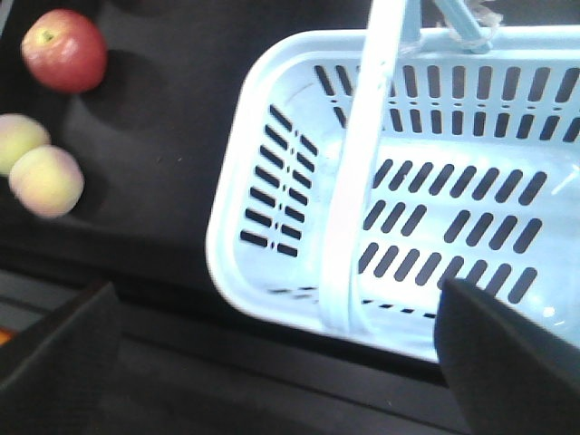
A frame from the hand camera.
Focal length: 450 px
Q: The surface at (x=259, y=272) is how far from the camera (millimetres)? No need to be exact.
A: 330 mm
Q: the depth at the surface at (x=128, y=358) (millimetres)? No need to be exact.
A: 422 mm
Q: How far away from the viewer does the surface at (x=268, y=165) sit (millimetres)? No need to be exact.
A: 346 mm
Q: What is the distance between the camera and the surface at (x=189, y=149) (millimetres)? No need to be exact.
A: 517 mm
Q: Find the depth of the surface at (x=407, y=178). Use millimetres. No need to be exact.
A: 411 mm
Q: What distance is the surface at (x=542, y=23) from the camera at (millimetres)? No need to be exact.
A: 409 mm
Q: Work out how far the surface at (x=68, y=206) is from the camera's viewpoint. Use millimetres. No need to be exact.
A: 523 mm
